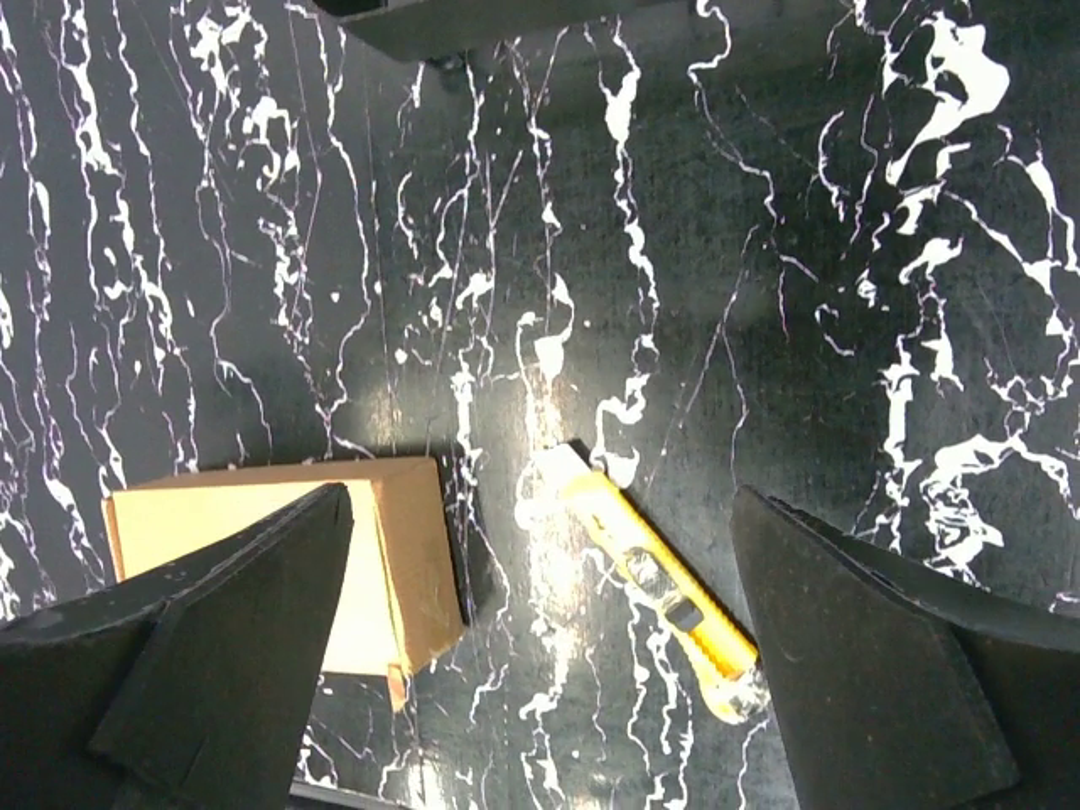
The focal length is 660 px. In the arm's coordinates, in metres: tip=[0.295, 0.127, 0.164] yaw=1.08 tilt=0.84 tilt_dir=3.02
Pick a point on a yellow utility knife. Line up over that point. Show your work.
Yellow utility knife: pixel (662, 583)
Where the gripper would land: (673, 420)
Gap right in the picture ≈ -0.003 m
Gap up in the picture ≈ -0.071 m
Picture right, in the arm's axes = (cos(yaw), sin(yaw)) = (cos(1.08), sin(1.08)) = (0.471, 0.882)
Picture up, in the arm's axes = (-sin(yaw), cos(yaw)) = (-0.882, 0.471)
Move = gap right · picture right + gap up · picture up = -0.003 · (0.471, 0.882) + (-0.071) · (-0.882, 0.471) = (0.061, -0.036) m
New position = tip + move = (0.295, 0.127) + (0.061, -0.036) = (0.356, 0.091) m
Distance to move = √(0.061² + (-0.036)²) = 0.071 m
Lined up already (within 0.02 m)? 0.071 ≥ 0.02, so no
